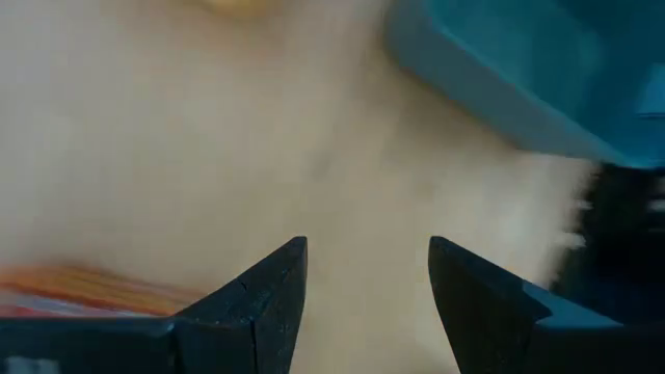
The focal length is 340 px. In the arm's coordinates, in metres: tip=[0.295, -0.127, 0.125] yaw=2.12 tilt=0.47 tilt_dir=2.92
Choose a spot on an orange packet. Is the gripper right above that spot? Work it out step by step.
Orange packet: at (94, 291)
Going straight down, the gripper lands at: (288, 215)
Offset right in the picture: about -0.114 m
Offset up in the picture: about -0.041 m
Picture right, in the arm's axes = (cos(yaw), sin(yaw)) = (cos(2.12), sin(2.12)) = (-0.522, 0.853)
Picture up, in the arm's axes = (-sin(yaw), cos(yaw)) = (-0.853, -0.522)
Move = offset right * picture right + offset up * picture up = -0.114 * (-0.522, 0.853) + (-0.041) * (-0.853, -0.522) = (0.094, -0.076) m
Goal = tip + move = (0.295, -0.127) + (0.094, -0.076) = (0.389, -0.203) m
Distance to move = sqrt(0.094^2 + (-0.076)^2) = 0.121 m
Lined up (within 0.02 m)? 0.121 >= 0.02, so no
